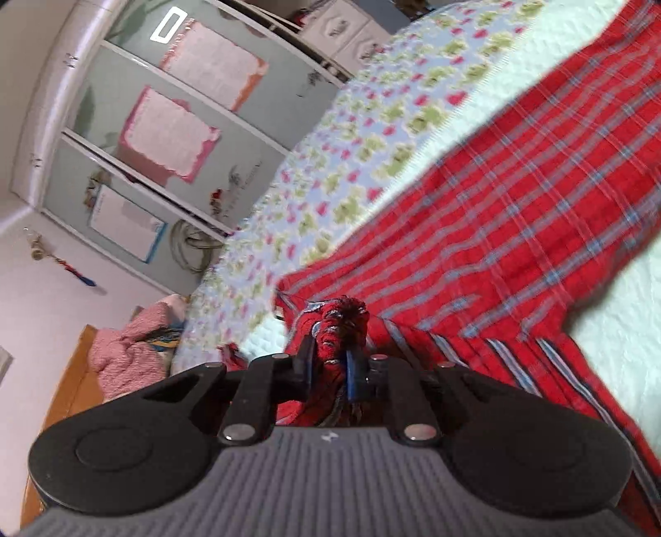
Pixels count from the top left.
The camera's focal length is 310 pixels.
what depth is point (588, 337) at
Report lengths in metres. 0.103m.
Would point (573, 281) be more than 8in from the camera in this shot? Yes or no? No.
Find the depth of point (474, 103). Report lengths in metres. 0.266m.
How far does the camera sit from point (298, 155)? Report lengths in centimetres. 87.3cm.
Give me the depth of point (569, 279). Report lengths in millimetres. 119mm.
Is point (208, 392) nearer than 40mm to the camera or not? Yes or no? No.
